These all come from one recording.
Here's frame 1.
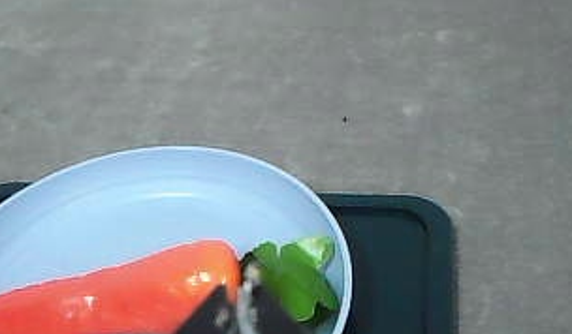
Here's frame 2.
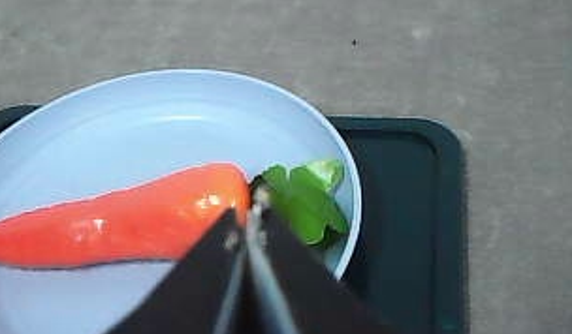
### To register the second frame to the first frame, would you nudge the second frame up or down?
Down

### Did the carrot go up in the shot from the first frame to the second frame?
Yes

